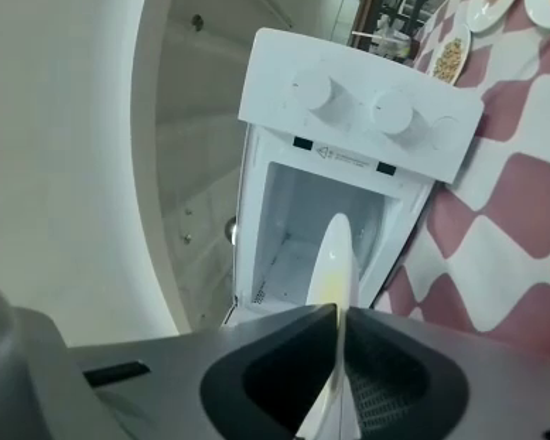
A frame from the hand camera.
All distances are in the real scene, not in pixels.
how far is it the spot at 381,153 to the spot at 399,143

The estimated distance from the spot at 399,143 to the spot at 381,153 is 0.021 meters.

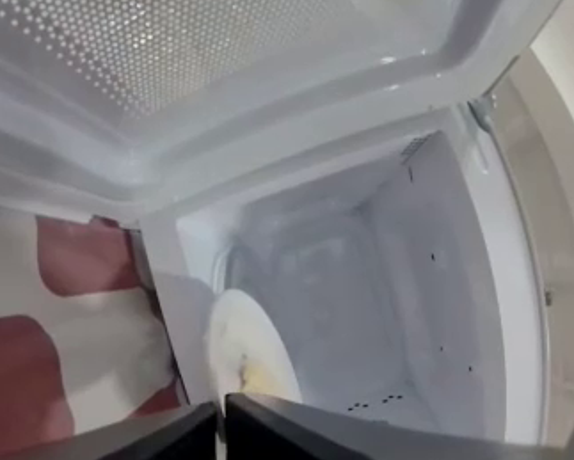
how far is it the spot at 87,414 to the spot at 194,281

The estimated distance from the spot at 194,281 to the spot at 87,414 is 0.098 meters.

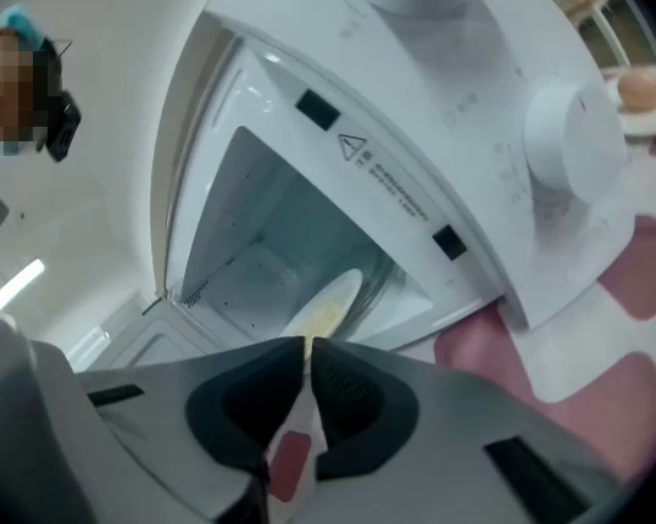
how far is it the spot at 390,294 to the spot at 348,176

The estimated distance from the spot at 348,176 to the spot at 390,294 is 0.121 meters.

